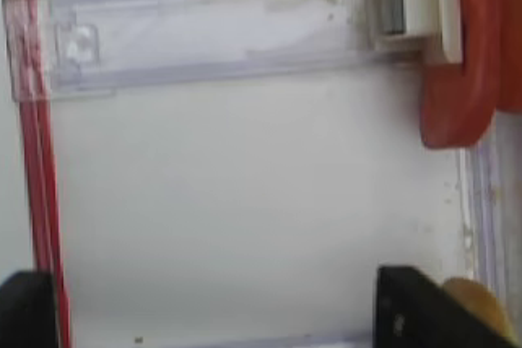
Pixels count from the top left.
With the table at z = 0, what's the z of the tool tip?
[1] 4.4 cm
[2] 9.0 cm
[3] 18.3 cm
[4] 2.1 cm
3
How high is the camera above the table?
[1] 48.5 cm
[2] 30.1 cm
2
